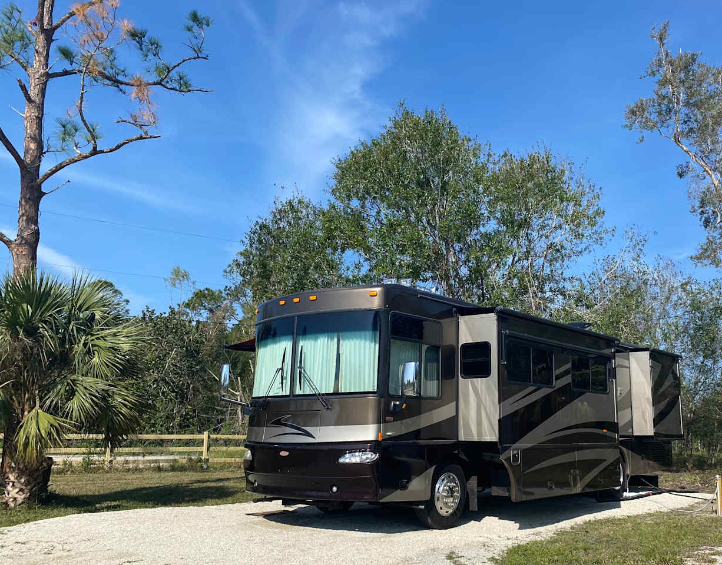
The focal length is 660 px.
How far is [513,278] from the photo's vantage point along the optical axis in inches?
863

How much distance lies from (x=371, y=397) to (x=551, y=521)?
3.98m

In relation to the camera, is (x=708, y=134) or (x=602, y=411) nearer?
(x=602, y=411)

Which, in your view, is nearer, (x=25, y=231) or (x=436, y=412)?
(x=436, y=412)

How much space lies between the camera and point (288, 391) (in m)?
8.81

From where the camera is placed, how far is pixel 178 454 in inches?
816

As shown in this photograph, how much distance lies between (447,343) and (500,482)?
217 centimetres

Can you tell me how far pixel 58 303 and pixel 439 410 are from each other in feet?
20.3

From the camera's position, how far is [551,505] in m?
11.8

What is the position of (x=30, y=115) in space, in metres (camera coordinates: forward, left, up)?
(12.81, 6.40, 3.24)

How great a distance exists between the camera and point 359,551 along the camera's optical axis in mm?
7256

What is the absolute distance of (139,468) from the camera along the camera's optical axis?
1847cm

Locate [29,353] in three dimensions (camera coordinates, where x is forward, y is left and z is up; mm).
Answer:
(9922, 4959, -1062)

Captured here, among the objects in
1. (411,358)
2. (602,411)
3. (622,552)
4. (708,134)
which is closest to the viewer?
(622,552)

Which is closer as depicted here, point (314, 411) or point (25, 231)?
point (314, 411)

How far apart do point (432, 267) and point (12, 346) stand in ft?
48.8

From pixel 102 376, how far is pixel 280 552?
4487mm

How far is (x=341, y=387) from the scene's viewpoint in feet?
27.5

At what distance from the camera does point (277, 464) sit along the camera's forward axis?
28.2 feet

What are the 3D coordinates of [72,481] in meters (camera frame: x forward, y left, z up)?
(14.91, 6.49, -4.49)

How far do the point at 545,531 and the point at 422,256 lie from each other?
44.1 feet

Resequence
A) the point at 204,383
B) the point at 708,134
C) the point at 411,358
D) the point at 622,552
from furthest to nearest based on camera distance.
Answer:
1. the point at 204,383
2. the point at 708,134
3. the point at 411,358
4. the point at 622,552

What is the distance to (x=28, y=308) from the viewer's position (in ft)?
32.9
